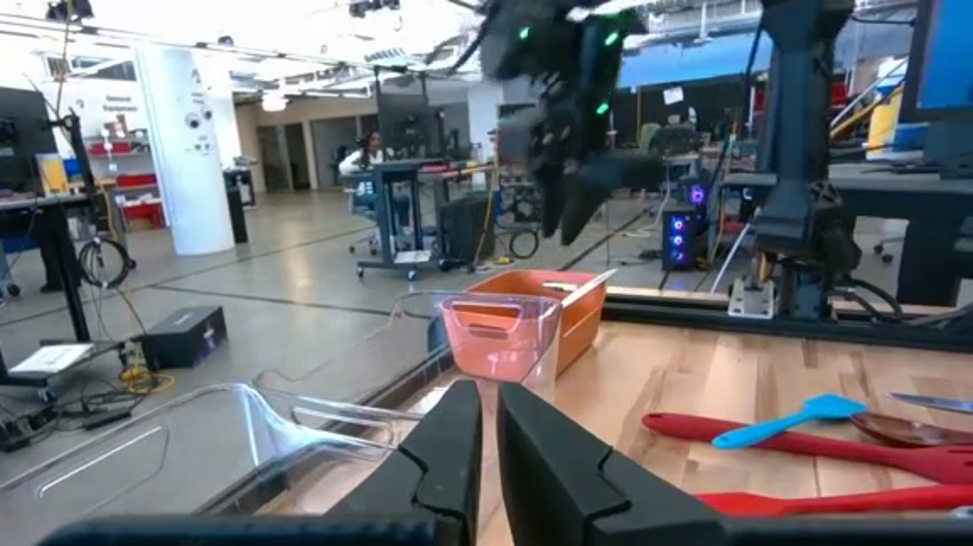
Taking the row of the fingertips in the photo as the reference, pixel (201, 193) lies above it.
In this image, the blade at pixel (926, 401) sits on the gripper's right.
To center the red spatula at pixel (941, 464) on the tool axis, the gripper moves 11.0 inches right and 5.3 inches down.
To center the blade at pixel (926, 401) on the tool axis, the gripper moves 12.8 inches right and 5.2 inches down.
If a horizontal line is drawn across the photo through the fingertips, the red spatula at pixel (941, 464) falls below it.
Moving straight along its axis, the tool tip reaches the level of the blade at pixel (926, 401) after 9.1 inches.
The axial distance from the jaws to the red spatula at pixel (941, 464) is 6.5 inches.
